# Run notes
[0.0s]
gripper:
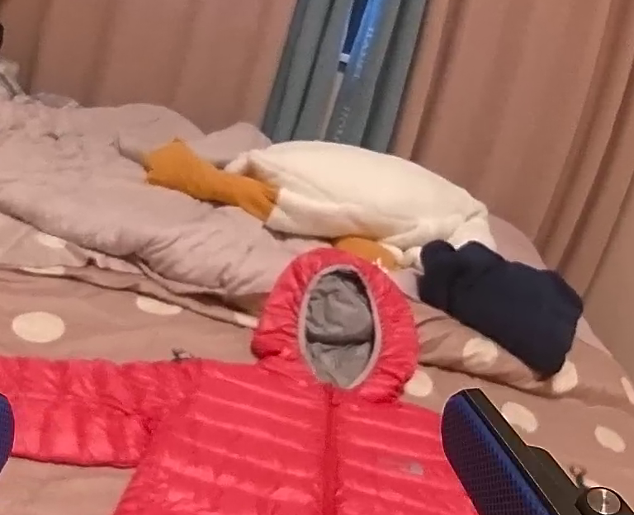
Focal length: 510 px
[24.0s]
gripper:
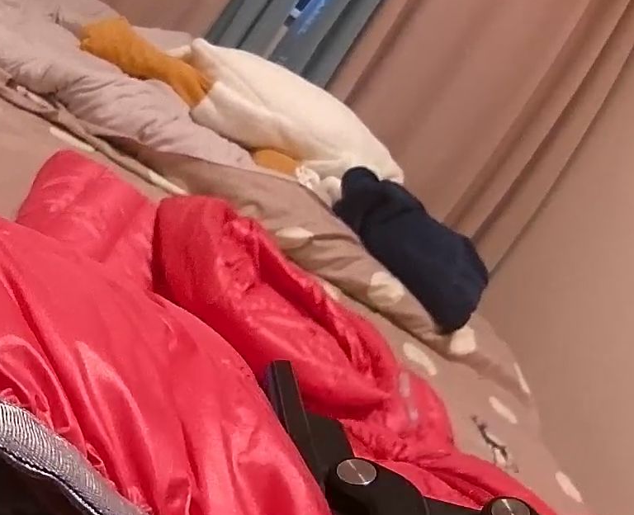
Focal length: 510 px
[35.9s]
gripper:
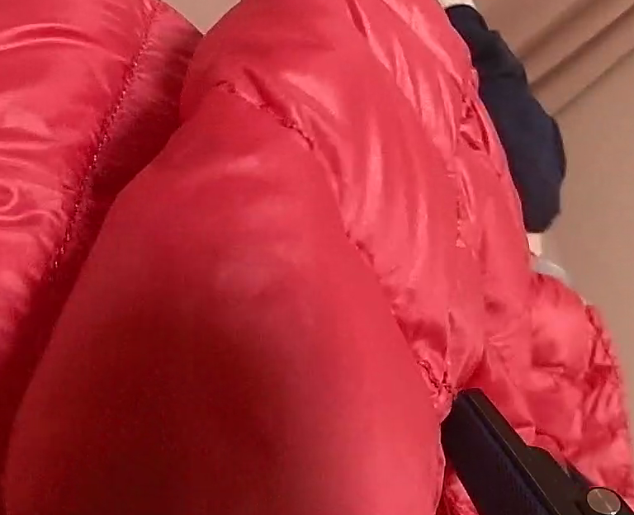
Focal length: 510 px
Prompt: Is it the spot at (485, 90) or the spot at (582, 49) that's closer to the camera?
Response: the spot at (485, 90)

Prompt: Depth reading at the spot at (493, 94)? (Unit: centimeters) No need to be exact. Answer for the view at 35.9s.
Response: approximately 60 centimetres

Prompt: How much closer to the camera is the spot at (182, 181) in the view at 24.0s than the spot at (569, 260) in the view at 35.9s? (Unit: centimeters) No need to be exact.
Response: 60 centimetres

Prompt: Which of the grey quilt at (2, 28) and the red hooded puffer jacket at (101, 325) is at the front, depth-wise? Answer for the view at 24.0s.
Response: the red hooded puffer jacket

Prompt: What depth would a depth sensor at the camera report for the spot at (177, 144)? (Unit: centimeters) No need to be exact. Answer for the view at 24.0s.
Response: approximately 66 centimetres

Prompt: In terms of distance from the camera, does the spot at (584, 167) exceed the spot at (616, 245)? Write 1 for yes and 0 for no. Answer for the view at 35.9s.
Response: 1

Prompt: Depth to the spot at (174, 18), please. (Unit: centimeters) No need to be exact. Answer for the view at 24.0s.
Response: approximately 135 centimetres

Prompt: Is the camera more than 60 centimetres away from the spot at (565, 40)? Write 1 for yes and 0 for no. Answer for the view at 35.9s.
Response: 1

